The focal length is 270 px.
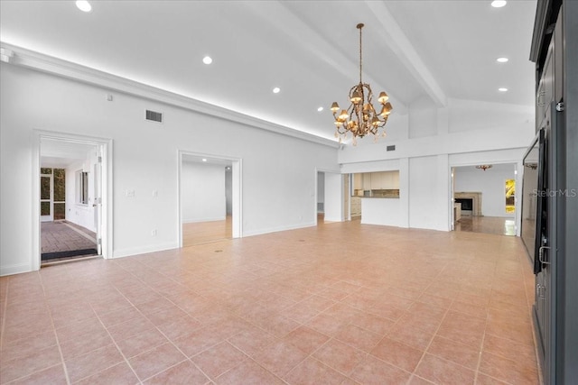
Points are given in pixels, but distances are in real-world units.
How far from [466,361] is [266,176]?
244 inches

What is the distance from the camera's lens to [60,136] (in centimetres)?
423

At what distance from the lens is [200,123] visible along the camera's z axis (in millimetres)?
6008

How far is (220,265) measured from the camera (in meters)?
4.27

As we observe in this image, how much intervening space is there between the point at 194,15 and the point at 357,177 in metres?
9.40

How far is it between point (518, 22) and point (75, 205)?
520 inches

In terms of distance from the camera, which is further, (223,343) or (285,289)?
(285,289)

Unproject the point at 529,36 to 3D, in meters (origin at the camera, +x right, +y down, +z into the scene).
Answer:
(3.32, -2.16, 3.69)

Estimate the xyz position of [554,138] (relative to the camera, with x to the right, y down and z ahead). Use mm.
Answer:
(1305, -267, 1314)

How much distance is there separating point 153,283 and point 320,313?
7.30 ft

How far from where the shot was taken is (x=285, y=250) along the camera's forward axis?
5387 mm

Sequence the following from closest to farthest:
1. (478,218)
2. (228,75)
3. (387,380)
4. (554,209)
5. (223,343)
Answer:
(554,209) → (387,380) → (223,343) → (228,75) → (478,218)

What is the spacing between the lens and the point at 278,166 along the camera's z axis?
793 centimetres

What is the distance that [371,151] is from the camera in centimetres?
947

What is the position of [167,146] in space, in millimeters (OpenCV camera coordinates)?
(-2482, -941, 5457)

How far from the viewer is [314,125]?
8625mm

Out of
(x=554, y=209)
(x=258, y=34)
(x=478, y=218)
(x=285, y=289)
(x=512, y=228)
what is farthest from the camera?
(x=478, y=218)

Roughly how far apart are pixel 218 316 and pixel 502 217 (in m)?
13.4

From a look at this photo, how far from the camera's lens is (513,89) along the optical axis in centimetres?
585

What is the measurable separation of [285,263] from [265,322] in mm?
1958

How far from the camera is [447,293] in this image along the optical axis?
3.08 m

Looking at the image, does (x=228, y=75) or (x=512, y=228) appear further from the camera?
(x=512, y=228)

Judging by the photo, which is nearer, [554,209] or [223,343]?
[554,209]
